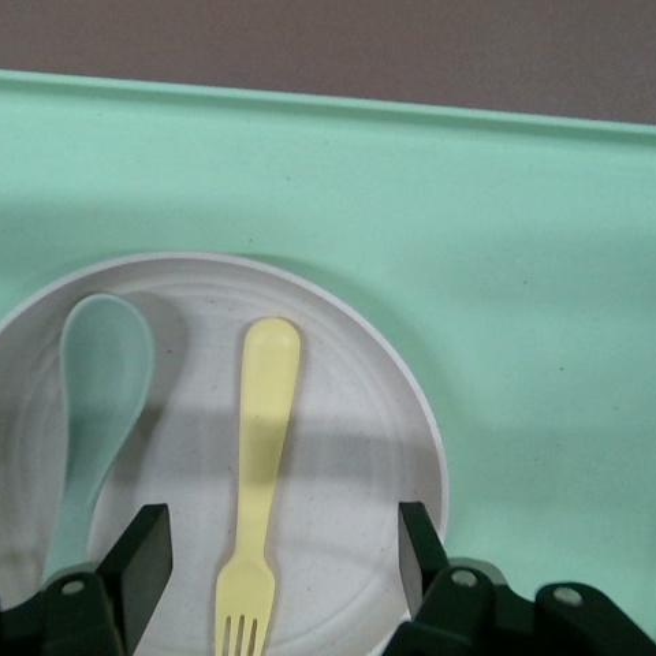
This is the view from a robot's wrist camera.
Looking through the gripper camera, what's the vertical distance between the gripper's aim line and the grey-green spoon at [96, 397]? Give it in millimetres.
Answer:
You need 29 mm up.
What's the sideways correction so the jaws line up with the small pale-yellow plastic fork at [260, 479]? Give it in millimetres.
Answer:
13 mm left, roughly.
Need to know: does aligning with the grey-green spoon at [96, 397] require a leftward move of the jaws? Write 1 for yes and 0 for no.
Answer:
1
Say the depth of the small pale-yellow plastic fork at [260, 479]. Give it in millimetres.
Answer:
219 mm or so.
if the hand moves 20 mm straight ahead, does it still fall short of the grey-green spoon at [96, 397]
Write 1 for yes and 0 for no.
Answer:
1
